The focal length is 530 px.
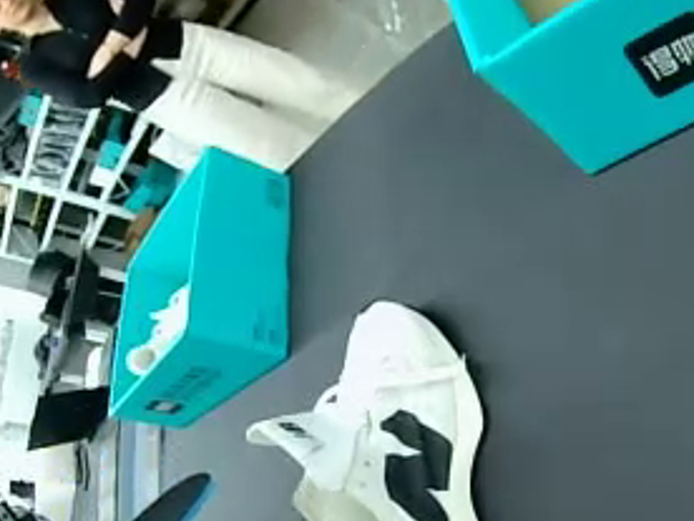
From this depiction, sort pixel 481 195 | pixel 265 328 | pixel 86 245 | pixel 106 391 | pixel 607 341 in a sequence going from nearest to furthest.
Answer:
1. pixel 607 341
2. pixel 481 195
3. pixel 265 328
4. pixel 106 391
5. pixel 86 245

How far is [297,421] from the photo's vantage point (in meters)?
0.340

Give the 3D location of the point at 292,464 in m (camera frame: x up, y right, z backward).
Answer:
(-0.229, -0.065, -0.569)

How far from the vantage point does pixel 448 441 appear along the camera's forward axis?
1.203 ft

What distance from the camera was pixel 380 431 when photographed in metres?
0.352

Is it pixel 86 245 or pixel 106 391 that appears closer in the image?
pixel 106 391

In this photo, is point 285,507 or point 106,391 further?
point 106,391

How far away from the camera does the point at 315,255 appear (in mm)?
668

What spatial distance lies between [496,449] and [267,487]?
343 mm

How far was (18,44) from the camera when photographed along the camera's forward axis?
275.7 centimetres

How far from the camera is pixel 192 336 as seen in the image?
57.8 centimetres

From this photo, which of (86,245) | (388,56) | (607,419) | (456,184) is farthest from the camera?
(86,245)

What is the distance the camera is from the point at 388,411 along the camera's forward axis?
1.214ft

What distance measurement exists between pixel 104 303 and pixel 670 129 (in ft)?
13.358

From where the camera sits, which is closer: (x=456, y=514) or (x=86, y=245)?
(x=456, y=514)

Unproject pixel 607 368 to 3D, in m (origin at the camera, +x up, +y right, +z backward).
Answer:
(-0.066, 0.173, -0.316)

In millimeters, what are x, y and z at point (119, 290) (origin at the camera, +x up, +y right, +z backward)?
(-159, -1762, -3844)

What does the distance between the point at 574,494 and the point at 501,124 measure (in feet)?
1.100

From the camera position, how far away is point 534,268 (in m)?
0.395

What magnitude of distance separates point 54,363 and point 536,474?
13.432 feet

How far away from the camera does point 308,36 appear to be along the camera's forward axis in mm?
3424

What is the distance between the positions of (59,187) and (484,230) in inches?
161.46

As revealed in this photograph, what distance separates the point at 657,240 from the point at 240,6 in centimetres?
561.5
